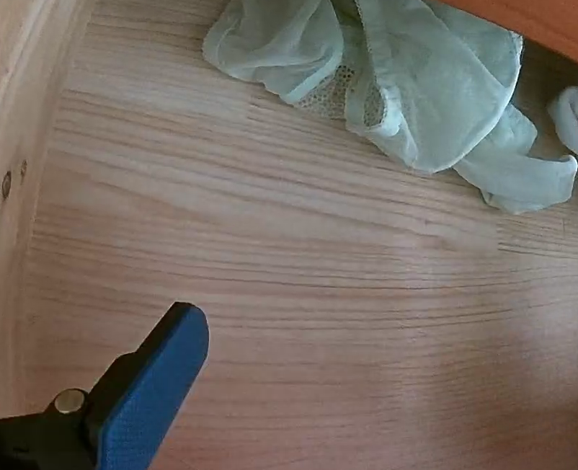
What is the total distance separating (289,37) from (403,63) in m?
0.050

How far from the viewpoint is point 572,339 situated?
238mm

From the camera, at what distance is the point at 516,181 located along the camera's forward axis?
0.654 ft

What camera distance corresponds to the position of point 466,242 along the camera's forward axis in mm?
222

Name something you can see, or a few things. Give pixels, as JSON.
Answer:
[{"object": "open drawer", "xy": [264, 262]}]

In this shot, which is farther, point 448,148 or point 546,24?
point 448,148

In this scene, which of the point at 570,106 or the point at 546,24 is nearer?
the point at 546,24

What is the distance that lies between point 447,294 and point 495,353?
4.9cm

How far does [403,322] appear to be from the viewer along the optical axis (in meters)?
0.212

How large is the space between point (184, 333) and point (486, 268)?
17.8 centimetres

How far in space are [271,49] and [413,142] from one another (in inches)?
2.89

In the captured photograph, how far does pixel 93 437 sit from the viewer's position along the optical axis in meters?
0.069

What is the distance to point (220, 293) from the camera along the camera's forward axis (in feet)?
0.627

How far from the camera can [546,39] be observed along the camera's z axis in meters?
0.079

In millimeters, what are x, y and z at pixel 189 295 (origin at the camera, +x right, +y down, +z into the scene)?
(-44, 26, 187)

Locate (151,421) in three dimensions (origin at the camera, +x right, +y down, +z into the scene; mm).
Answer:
(-31, 40, 87)

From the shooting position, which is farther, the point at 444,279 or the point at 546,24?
the point at 444,279

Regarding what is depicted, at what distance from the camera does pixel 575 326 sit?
9.42 inches
